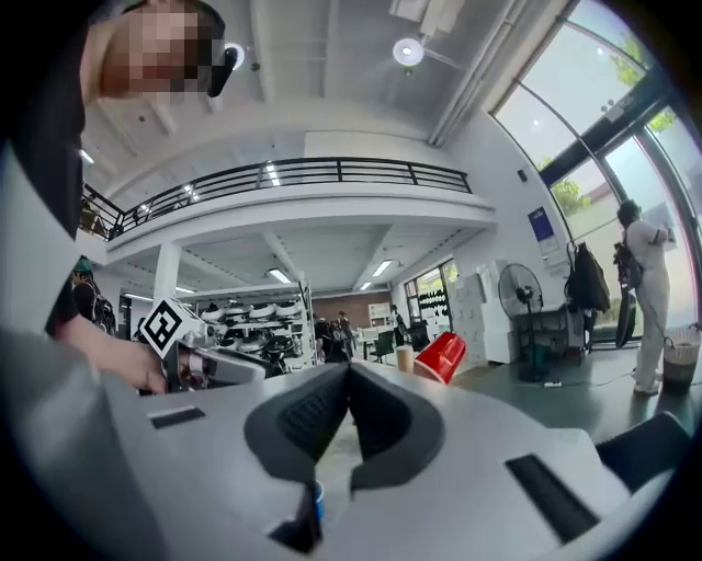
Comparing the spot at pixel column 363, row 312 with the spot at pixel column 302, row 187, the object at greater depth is the spot at pixel column 363, row 312.
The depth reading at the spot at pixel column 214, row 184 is 2.10 m.
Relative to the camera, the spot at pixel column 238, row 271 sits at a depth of 3.68 m.
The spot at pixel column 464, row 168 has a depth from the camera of 2.81 m.
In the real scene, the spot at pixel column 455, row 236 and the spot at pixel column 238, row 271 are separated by 5.31 m, point to point.
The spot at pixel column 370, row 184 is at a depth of 2.02 m.
